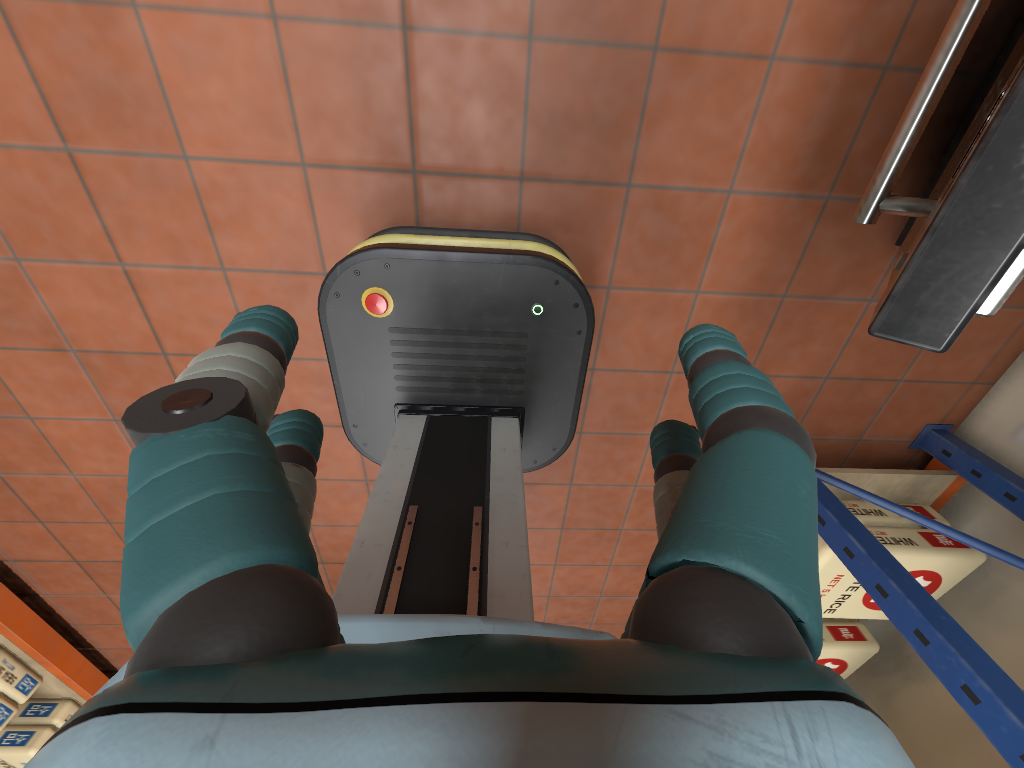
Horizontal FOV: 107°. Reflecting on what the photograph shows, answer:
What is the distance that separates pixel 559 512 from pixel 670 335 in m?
0.646

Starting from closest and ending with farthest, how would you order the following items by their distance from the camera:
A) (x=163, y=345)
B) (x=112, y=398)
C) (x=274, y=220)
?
(x=274, y=220), (x=163, y=345), (x=112, y=398)

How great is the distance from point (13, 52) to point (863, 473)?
188.6 centimetres

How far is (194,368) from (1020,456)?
5.199 feet

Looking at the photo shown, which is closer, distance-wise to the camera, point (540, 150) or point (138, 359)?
point (540, 150)

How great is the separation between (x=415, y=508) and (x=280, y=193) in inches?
25.25

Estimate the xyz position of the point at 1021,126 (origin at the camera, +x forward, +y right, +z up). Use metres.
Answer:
(0.254, 0.338, 0.171)

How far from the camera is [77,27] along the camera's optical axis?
1.929 ft

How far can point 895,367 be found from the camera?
3.142 ft

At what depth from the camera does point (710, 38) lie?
0.616m

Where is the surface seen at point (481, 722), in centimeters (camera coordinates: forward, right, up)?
(2.8, -0.2, -2.5)

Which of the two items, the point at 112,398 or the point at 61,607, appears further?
the point at 61,607

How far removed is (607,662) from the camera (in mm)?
35

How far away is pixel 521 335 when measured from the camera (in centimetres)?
61.3

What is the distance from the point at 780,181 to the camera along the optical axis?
72.9cm

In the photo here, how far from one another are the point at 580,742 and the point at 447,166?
31.66 inches

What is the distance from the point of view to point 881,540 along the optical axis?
0.908 metres

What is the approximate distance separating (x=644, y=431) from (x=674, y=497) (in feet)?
3.260

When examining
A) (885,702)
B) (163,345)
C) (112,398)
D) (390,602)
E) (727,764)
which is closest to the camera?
(727,764)

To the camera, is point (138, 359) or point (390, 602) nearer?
point (390, 602)

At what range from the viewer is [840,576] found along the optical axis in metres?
0.926

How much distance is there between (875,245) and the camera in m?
0.797

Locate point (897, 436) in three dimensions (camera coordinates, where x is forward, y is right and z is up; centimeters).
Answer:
(108.0, 108.8, -14.8)
